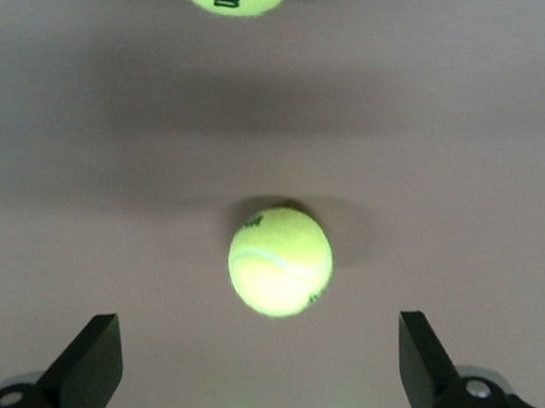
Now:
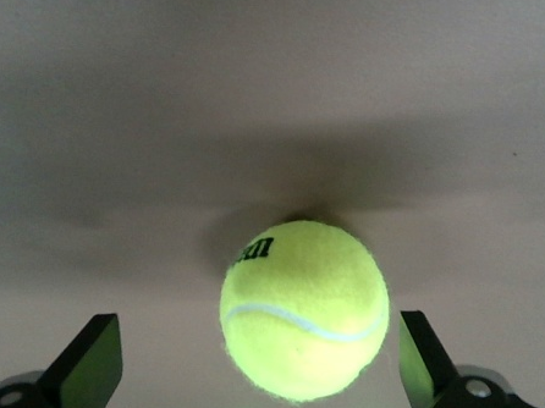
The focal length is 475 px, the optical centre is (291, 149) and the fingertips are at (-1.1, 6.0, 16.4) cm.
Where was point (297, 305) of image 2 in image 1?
[274, 251]
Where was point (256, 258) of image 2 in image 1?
[252, 225]
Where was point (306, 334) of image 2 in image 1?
[278, 267]
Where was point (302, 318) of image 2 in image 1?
[276, 258]
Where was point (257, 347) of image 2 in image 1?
[249, 275]
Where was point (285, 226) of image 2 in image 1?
[270, 209]
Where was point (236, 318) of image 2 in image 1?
[238, 259]
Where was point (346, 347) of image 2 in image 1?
[301, 280]
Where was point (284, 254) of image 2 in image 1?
[268, 224]
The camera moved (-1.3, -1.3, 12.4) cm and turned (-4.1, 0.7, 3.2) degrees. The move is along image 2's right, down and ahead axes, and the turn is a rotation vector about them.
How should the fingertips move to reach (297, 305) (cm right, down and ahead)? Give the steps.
Match in image 1: (274, 251)
Lens distortion: small
Corrected for the turn = (274, 251) rotated by (4.1, -0.7, -3.2) degrees = (273, 217)
Shift in y = 217 - 305 = -88 px
Pixels from centre = 217 - 149 = 68 px
Depth = (focal length * move down - pixels from centre * move ahead) / shift = (475 * (-1.3) - 68 * 12.4) / (-88) = (-617.5 - 843.2) / (-88) = -1460.7 / (-88) = 16.6 cm
Right of the camera = (x - centre x) * depth / focal length = (297 - 291) * 16.6 / 475 = 0.2 cm
Down from the camera = (y - centre y) * depth / focal length = (305 - 149) * 16.6 / 475 = 5.5 cm
From the fingertips = (right, down, depth) - fingertips = (0.2, 5.5, 16.6) - (-1.1, 6.0, 16.4) = (1.3, -0.5, 0.2) cm
Between the fingers? yes
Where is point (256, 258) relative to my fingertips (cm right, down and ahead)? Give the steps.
Match in image 1: (252, 225)
Lens distortion: small
Corrected for the turn = (252, 225) rotated by (4.1, -0.7, -3.2) degrees = (250, 193)
Shift in y = 193 - 258 = -65 px
Pixels from centre = 193 - 149 = 44 px
Depth = (focal length * move down - pixels from centre * move ahead) / shift = (475 * (-1.3) - 44 * 12.4) / (-65) = (-617.5 - 545.6) / (-65) = -1163.1 / (-65) = 17.9 cm
Right of the camera = (x - centre x) * depth / focal length = (256 - 291) * 17.9 / 475 = -1.3 cm
Down from the camera = (y - centre y) * depth / focal length = (258 - 149) * 17.9 / 475 = 4.1 cm
From the fingertips = (right, down, depth) - fingertips = (-1.3, 4.1, 17.9) - (-1.1, 6.0, 16.4) = (-0.2, -1.9, 1.5) cm
Between the fingers? no
